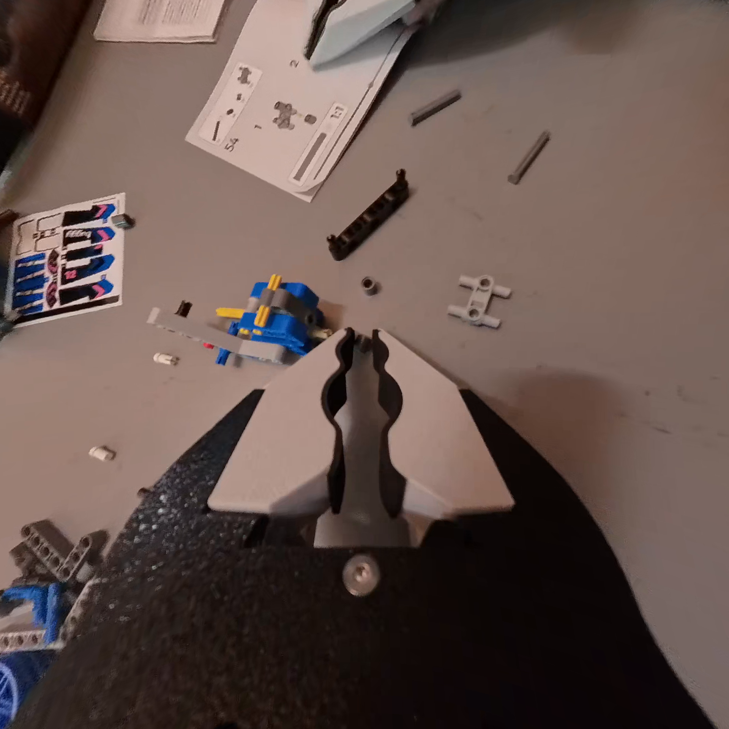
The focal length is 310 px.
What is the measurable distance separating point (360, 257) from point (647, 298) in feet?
0.45

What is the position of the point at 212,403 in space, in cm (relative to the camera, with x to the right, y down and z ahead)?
(-8.1, 2.1, 16.3)

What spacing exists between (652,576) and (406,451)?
12.7 cm

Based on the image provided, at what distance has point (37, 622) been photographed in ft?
0.47

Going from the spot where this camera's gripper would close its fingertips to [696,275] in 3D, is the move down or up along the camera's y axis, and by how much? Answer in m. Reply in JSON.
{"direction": "up", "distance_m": 0.025}

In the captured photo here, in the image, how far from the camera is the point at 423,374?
0.10 m

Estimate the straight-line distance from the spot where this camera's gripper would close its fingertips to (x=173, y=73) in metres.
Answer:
0.24

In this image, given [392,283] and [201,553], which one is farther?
[392,283]

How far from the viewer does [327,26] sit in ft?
0.54

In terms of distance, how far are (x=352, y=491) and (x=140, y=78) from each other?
0.31 meters

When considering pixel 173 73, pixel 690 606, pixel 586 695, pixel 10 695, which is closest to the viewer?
pixel 586 695

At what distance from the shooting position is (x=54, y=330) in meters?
0.19

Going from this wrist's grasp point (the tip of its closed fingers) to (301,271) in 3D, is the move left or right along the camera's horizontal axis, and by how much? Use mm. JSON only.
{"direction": "left", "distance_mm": 35}

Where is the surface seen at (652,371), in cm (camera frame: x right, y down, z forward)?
(12.5, 0.3, 13.3)

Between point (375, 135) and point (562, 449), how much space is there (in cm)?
19.4

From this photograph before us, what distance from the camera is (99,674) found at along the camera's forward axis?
0.133 ft

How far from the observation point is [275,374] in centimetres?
16.0

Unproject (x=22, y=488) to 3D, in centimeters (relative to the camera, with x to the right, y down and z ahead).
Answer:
(-19.0, 6.9, 17.0)

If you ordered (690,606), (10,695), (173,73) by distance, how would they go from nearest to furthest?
(690,606), (10,695), (173,73)

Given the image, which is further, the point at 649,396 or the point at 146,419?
the point at 146,419

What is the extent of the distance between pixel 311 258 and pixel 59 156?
0.21m

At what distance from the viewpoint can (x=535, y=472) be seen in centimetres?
7.2

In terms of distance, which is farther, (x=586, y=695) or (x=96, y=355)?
(x=96, y=355)

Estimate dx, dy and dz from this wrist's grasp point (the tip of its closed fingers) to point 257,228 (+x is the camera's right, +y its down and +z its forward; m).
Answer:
(-0.062, -0.065, 0.026)

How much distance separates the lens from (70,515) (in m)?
0.16

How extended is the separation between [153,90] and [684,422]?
0.36 metres

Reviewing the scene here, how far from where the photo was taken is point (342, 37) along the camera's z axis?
0.547 ft
